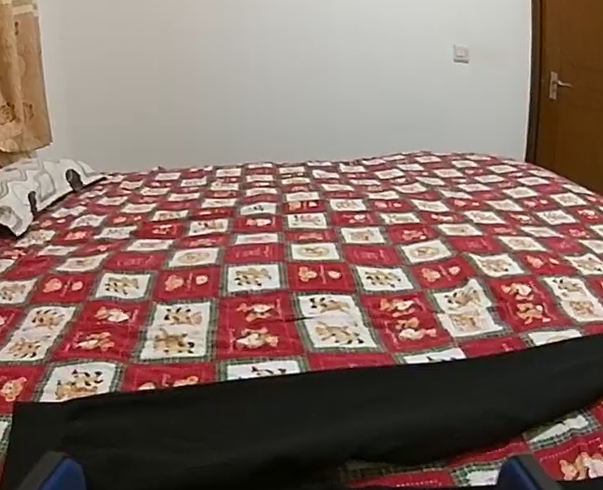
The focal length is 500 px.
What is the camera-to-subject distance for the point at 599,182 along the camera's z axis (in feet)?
9.087

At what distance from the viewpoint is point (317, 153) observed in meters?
2.550

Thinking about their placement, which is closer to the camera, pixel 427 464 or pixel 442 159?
pixel 427 464

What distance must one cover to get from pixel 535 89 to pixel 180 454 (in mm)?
2857

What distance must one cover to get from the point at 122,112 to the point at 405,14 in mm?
1536

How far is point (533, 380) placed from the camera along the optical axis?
18.01 inches

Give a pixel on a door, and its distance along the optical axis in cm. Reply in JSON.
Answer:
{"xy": [585, 48], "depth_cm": 245.9}

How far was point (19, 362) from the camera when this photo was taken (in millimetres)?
508

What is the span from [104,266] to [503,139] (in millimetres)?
2507

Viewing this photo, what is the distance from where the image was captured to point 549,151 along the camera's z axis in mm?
2668

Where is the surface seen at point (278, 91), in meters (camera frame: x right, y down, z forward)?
(-0.109, -0.781, 2.420)

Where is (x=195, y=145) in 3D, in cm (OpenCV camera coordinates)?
(-53.0, -51.3, 244.2)

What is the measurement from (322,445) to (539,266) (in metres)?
0.564

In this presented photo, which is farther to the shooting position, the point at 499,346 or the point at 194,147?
the point at 194,147

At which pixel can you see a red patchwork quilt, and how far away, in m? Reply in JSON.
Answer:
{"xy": [302, 266], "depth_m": 0.765}

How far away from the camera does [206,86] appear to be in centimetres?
235.8

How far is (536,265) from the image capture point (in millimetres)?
767

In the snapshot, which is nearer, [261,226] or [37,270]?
[37,270]

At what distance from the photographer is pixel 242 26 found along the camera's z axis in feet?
7.506
